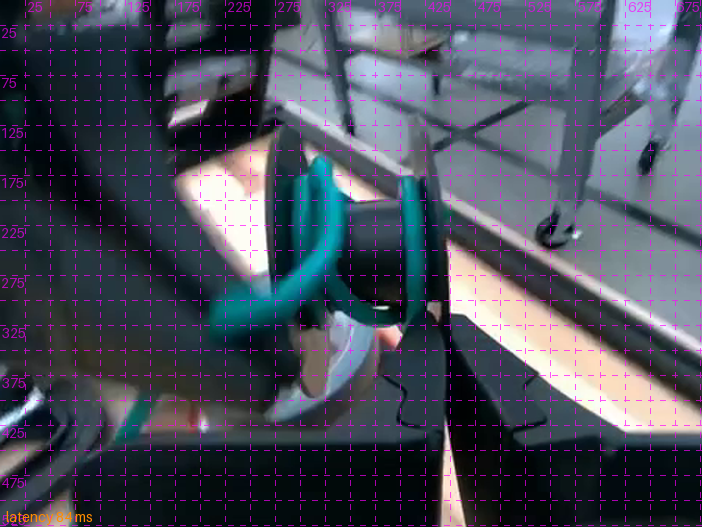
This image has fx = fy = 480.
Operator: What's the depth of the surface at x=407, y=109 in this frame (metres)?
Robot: About 2.56 m.
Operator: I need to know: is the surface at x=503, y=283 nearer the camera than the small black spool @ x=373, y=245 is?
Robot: No.
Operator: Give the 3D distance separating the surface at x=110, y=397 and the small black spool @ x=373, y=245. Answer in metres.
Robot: About 0.30 m.
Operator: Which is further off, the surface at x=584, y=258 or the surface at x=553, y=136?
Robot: The surface at x=553, y=136.
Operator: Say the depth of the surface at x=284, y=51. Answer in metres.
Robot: About 3.59 m.
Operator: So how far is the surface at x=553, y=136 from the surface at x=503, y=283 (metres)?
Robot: About 1.96 m.
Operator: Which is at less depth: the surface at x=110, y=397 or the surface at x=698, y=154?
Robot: The surface at x=110, y=397.
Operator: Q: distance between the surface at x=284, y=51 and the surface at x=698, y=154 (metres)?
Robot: About 2.87 m.
